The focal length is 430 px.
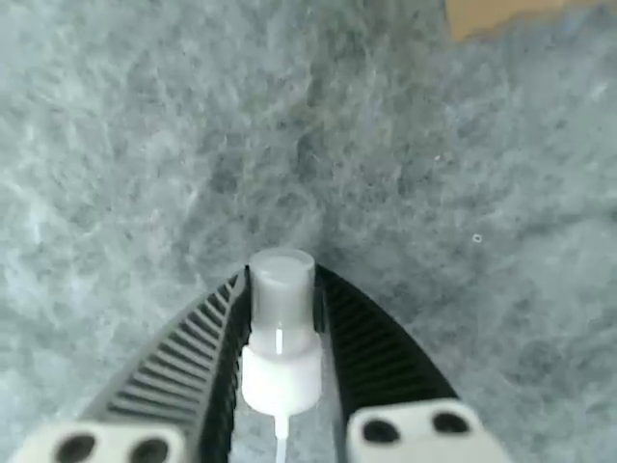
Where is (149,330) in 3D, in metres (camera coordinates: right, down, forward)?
(-0.051, 0.031, 0.140)

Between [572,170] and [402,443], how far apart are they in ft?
0.320

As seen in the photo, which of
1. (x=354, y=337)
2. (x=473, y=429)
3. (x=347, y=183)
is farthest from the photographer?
(x=347, y=183)

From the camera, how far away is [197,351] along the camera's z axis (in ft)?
0.320

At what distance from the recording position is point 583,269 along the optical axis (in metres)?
0.133

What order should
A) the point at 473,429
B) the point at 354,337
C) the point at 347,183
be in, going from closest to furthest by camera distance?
1. the point at 473,429
2. the point at 354,337
3. the point at 347,183

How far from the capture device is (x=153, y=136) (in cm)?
12.7

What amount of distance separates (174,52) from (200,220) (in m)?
0.048

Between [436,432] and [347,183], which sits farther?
[347,183]

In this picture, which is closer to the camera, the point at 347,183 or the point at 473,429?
the point at 473,429

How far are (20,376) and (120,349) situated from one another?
37 millimetres

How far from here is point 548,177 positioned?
12.7 centimetres

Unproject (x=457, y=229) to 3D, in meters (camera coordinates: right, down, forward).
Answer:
(0.045, -0.002, 0.131)

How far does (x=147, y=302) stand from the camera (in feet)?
0.451

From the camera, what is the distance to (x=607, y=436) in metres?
0.147

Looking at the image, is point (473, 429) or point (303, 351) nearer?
point (473, 429)

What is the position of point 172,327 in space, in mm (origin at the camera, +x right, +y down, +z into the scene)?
(-33, 22, 105)

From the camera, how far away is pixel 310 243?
132 mm

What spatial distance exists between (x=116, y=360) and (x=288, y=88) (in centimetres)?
10.2

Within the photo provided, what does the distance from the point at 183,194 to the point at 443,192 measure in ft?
0.253

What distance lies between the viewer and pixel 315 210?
0.130 m

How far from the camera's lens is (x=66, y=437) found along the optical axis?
7.1 cm

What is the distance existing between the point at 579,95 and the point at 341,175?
6.9 cm
